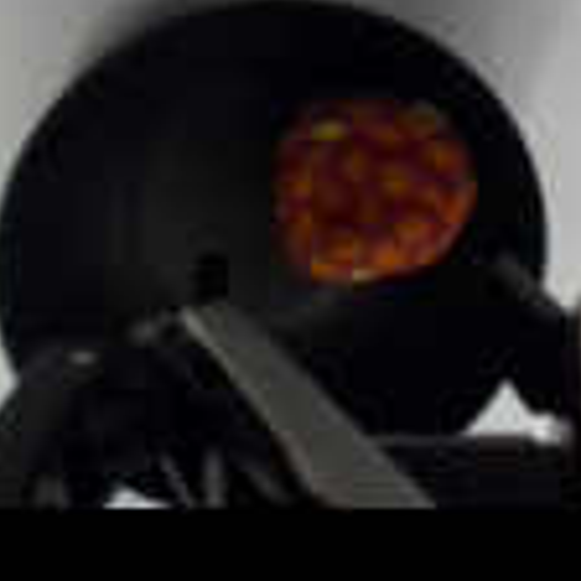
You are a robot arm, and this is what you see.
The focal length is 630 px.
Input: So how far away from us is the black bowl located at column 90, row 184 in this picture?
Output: 21.3 cm.
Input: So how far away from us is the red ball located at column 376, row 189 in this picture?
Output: 19.3 cm.
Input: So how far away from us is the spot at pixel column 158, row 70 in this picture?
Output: 18.9 cm.
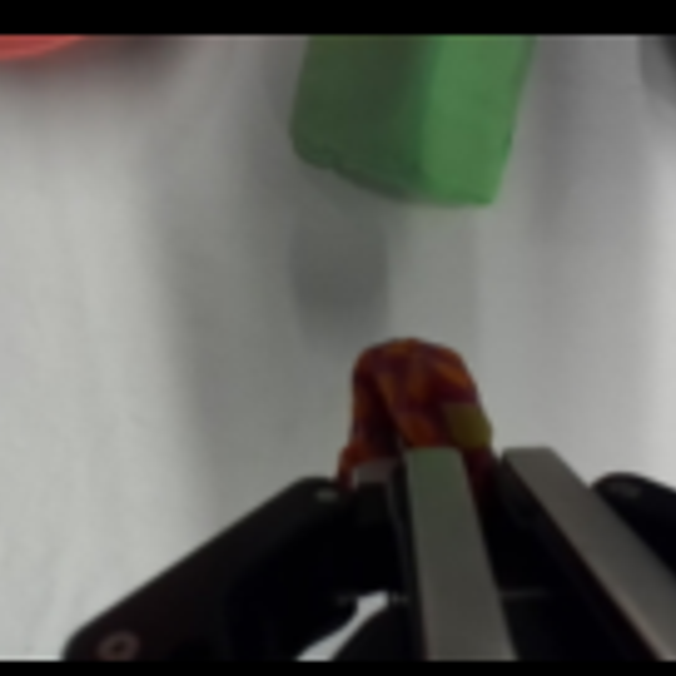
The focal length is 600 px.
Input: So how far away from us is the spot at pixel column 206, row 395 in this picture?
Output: 30.6 cm.
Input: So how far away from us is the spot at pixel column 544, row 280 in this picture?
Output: 30.8 cm.
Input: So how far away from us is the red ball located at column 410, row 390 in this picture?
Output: 14.3 cm.
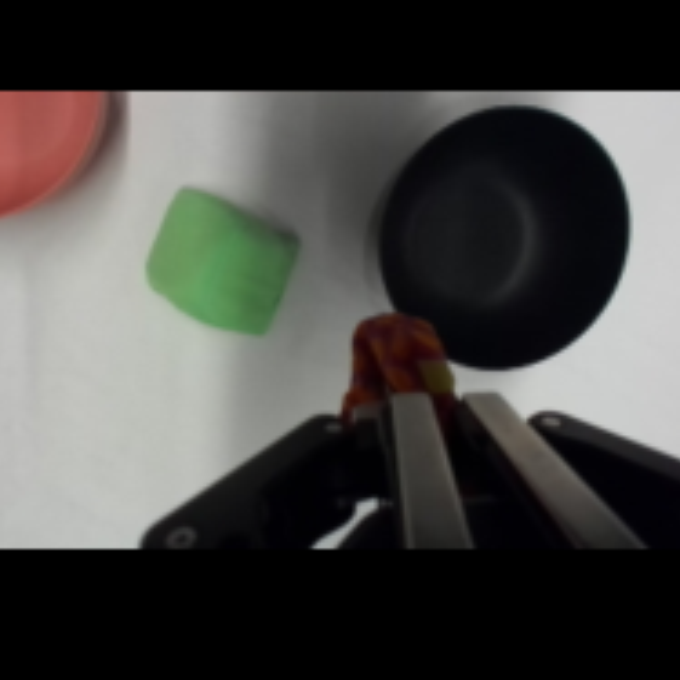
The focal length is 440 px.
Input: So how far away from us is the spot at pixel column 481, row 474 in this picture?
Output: 10.7 cm.
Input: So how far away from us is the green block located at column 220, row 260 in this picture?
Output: 29.5 cm.
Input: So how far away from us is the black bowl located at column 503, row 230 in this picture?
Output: 35.6 cm.
